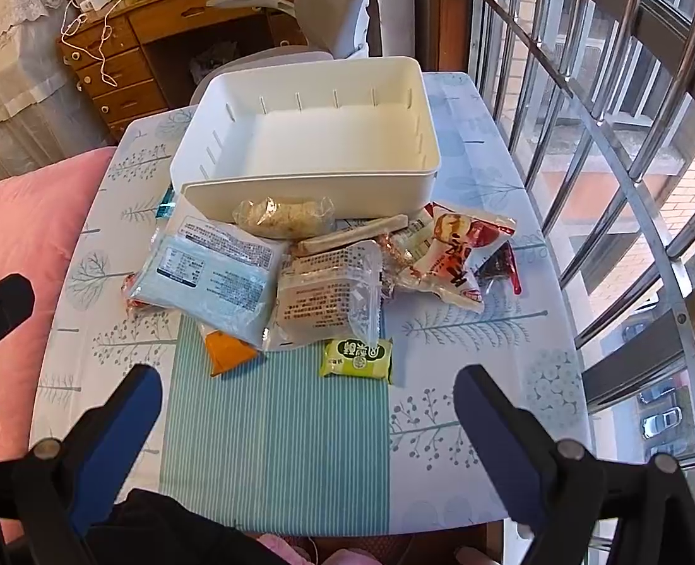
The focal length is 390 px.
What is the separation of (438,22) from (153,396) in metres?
1.10

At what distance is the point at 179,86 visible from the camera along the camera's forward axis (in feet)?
4.65

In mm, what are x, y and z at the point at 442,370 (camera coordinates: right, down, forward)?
(96, 88, 376)

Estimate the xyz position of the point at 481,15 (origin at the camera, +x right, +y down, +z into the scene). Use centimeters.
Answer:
(37.6, -69.2, 80.4)

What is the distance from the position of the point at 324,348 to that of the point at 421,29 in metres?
1.06

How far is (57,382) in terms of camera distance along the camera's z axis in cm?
39.2

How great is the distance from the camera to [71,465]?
0.212 ft

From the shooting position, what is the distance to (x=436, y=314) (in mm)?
405

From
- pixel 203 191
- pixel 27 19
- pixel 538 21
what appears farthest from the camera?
pixel 27 19

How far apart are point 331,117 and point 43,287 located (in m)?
0.68

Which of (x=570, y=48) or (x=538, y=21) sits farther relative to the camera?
(x=538, y=21)

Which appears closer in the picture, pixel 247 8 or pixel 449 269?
pixel 449 269

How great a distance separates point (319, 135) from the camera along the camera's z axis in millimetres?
555

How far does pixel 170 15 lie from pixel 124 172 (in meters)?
0.88

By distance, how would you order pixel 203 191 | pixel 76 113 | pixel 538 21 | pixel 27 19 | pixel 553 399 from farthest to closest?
pixel 76 113, pixel 27 19, pixel 538 21, pixel 203 191, pixel 553 399

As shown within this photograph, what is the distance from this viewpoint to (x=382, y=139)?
540mm

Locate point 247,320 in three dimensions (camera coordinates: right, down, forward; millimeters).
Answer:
(-104, 40, 395)

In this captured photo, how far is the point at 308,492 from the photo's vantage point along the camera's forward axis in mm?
328

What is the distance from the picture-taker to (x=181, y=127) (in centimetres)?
61.3

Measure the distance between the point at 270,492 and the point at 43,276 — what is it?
0.69 meters

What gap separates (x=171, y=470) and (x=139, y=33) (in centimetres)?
141.5

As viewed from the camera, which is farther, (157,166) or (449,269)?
(157,166)

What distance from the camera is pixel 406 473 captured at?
1.084ft
